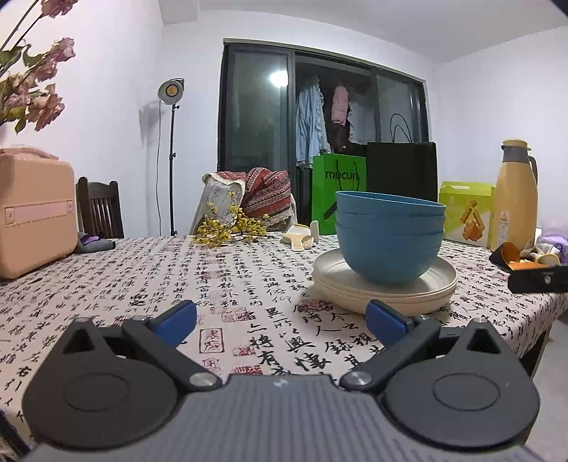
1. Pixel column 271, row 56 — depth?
2.20 m.
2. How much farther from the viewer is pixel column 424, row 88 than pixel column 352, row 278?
2.25 m.
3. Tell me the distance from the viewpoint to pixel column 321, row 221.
0.90 m.
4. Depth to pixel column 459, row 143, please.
2.58 m.
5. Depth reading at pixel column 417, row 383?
0.05 m.
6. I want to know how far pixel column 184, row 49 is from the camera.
1.87 m.
